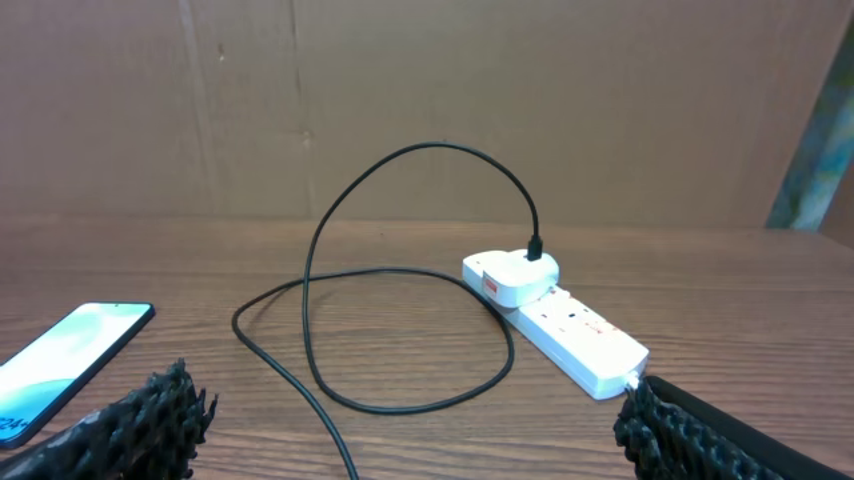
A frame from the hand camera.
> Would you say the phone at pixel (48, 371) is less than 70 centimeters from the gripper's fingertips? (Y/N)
Y.
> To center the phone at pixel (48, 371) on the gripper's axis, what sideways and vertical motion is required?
Left: 30.0 centimeters / down: 16.8 centimeters.
